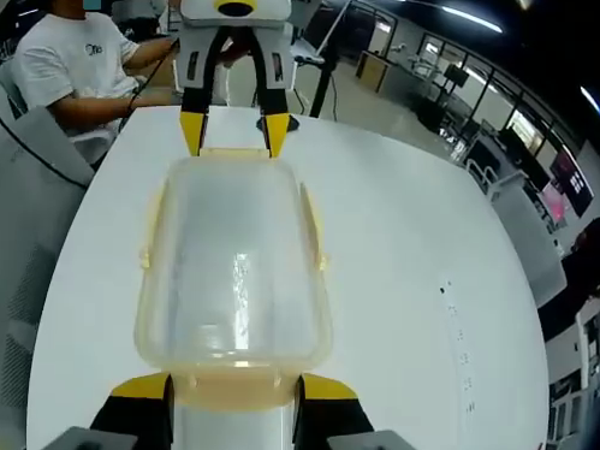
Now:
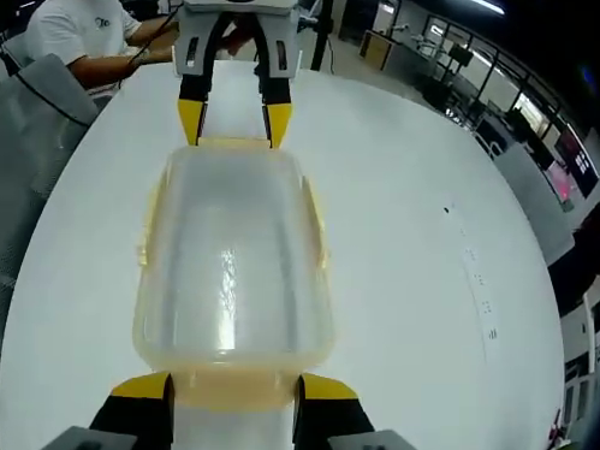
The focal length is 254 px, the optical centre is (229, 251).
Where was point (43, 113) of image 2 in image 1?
[32, 175]
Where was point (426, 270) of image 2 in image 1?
[411, 359]
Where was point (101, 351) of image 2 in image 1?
hidden
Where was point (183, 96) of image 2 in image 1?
moved
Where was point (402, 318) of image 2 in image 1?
[382, 409]
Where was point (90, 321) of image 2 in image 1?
hidden
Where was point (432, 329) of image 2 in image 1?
[409, 413]
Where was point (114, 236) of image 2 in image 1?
[120, 340]
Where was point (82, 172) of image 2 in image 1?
[78, 254]
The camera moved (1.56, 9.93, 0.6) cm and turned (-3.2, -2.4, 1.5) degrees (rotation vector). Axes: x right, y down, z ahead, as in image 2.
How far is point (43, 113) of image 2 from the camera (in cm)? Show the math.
In image 1: (32, 175)
Lens distortion: too large to triangulate
Depth ≈ 27.7 cm
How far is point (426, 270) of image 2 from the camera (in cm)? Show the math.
In image 1: (411, 359)
Lens distortion: too large to triangulate
Depth ≈ 23.9 cm
